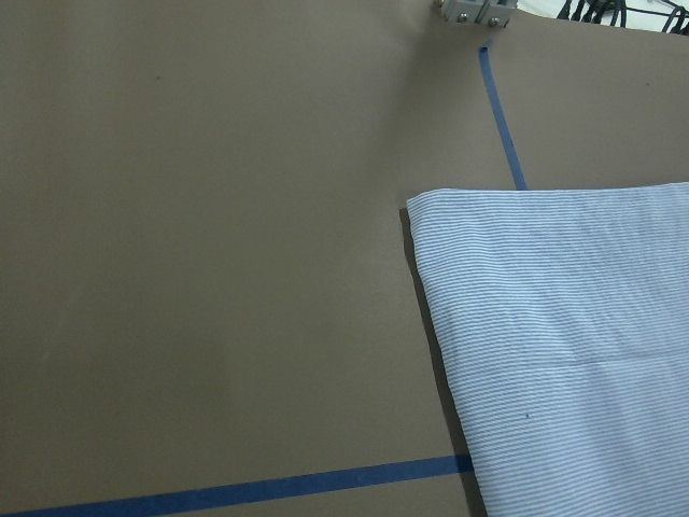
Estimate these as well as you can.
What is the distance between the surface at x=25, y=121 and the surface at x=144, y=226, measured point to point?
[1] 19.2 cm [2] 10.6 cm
2
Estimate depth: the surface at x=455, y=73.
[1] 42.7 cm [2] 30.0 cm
1
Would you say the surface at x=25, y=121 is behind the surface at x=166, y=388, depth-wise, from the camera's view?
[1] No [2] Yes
2
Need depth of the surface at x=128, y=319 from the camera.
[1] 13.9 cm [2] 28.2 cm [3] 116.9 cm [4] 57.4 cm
2
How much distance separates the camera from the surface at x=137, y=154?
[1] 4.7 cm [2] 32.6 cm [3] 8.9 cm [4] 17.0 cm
2
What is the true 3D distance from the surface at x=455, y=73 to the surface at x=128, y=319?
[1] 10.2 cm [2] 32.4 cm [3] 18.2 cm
2
